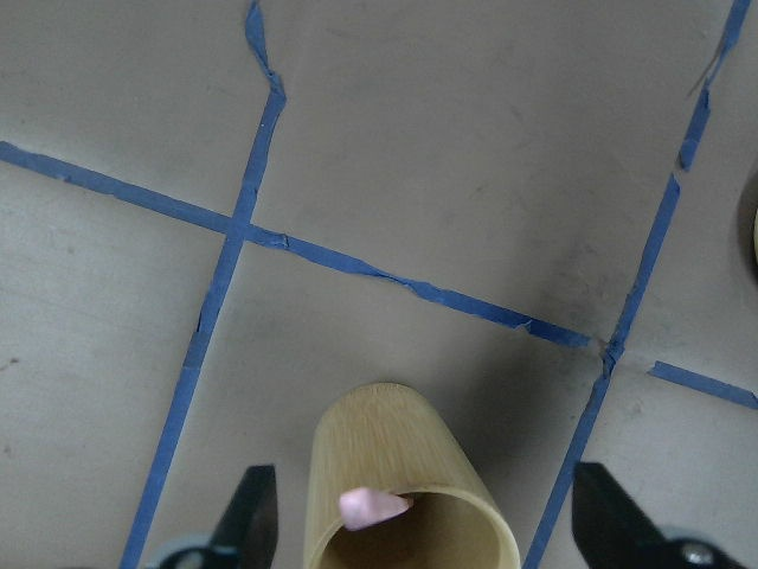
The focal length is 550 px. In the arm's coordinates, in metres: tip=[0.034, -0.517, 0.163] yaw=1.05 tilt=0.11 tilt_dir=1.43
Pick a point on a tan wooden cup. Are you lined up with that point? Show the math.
Tan wooden cup: at (380, 439)
Spot straight below the gripper: (375, 369)
Offset right in the picture: about -0.005 m
Offset up in the picture: about -0.014 m
Picture right, in the arm's axes = (cos(yaw), sin(yaw)) = (cos(1.05), sin(1.05)) = (0.498, 0.867)
Picture up, in the arm's axes = (-sin(yaw), cos(yaw)) = (-0.867, 0.498)
Move = offset right * picture right + offset up * picture up = -0.005 * (0.498, 0.867) + (-0.014) * (-0.867, 0.498) = (0.010, -0.011) m
Target = tip + move = (0.034, -0.517) + (0.010, -0.011) = (0.044, -0.528) m
Length of the move = sqrt(0.010^2 + (-0.011)^2) = 0.015 m
Lined up (within 0.02 m)? 0.015 < 0.02, so yes
